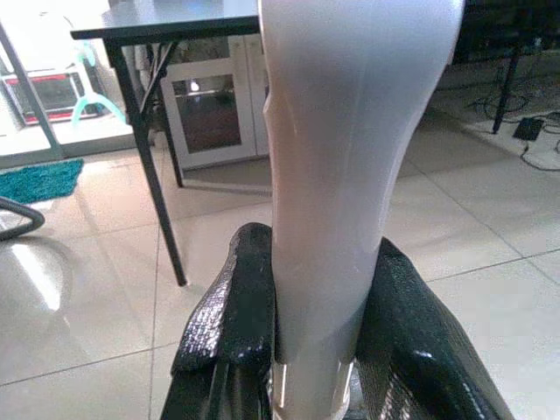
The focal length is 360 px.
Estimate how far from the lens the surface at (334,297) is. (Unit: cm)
6.5 cm
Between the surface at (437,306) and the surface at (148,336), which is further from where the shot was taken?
the surface at (148,336)
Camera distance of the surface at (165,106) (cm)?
125.2 cm
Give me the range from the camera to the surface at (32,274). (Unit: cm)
105.3 cm
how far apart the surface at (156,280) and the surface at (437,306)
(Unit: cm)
102.9 cm
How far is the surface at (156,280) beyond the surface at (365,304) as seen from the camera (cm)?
93.2 cm
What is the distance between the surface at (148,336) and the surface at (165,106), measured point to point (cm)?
77.7 cm
